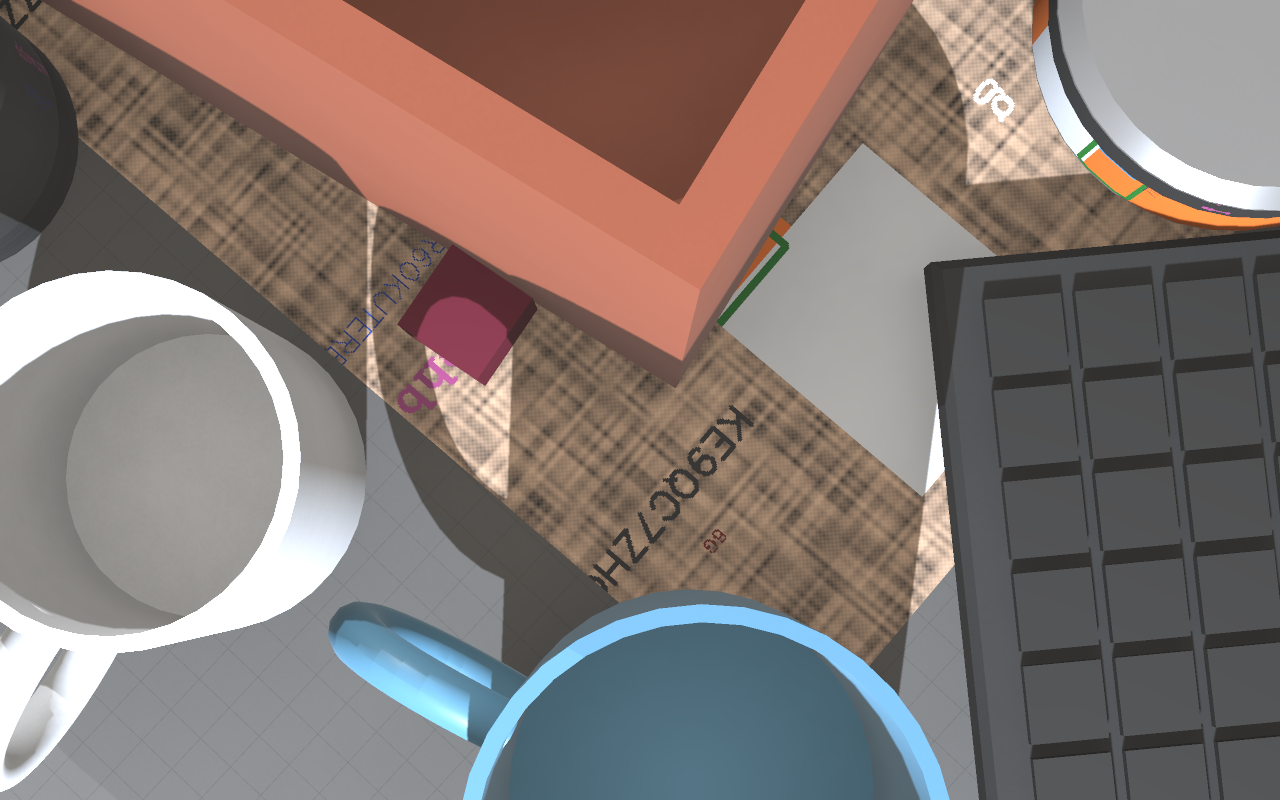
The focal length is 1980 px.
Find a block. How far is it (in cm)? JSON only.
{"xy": [468, 315], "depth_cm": 40.7}
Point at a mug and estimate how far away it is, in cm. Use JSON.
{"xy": [152, 485], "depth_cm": 42.1}
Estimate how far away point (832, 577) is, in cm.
42.4
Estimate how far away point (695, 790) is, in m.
0.416
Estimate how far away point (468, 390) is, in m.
0.426
